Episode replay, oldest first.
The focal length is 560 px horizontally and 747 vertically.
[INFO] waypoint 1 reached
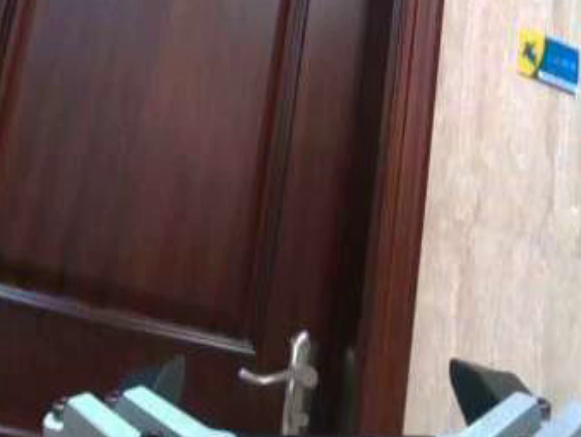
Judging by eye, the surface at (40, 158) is 0.79 metres from the camera.
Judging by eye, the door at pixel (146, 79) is 0.84 metres from the camera.
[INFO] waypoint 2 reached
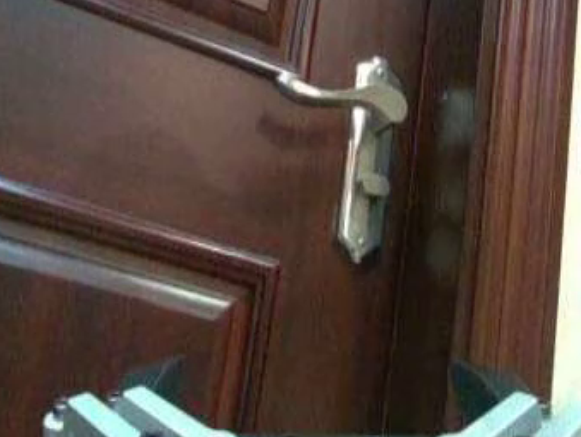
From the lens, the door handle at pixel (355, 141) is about 0.51 metres away.
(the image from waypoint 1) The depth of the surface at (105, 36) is 0.83 metres.
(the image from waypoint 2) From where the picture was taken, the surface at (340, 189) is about 0.51 metres away.
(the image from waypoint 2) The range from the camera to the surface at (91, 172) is 0.45 metres.
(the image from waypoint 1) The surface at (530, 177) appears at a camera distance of 0.90 metres.
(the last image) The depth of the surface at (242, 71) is 0.49 metres.
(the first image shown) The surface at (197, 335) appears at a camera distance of 0.83 metres.
